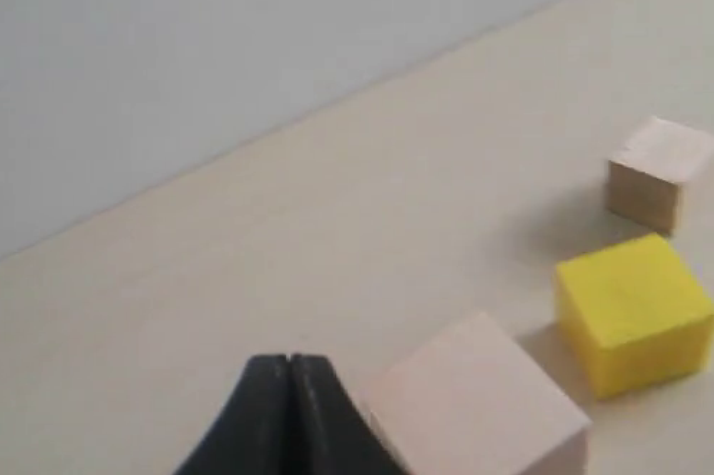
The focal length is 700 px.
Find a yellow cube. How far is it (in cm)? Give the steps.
Pixel: (638, 319)
Opposite edges: (615, 245), (659, 381)
Size in pixels = √((659 − 615)² + (381 − 245)²) = 143 px
Physical size ≈ 7.8 cm
Distance = focal length × physical size ÷ size in pixels = 700 × 7.8 ÷ 143 = 38.2 cm
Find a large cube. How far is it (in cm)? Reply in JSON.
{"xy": [470, 415], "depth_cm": 34.0}
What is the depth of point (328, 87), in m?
0.65
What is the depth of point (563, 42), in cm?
62.4
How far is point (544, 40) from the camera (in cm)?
63.3
